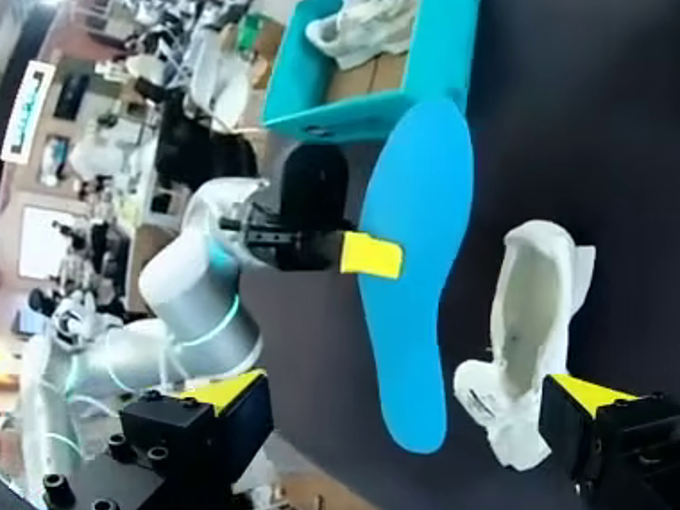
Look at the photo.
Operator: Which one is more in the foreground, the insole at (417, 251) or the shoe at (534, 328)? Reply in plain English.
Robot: The insole, it seems.
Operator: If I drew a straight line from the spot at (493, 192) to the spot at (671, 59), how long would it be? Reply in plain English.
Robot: It's about 30.9 centimeters.
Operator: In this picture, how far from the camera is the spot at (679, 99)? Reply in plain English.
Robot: Close to 27.3 centimeters.
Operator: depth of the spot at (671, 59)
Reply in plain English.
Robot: I'd say 27.3 centimeters.
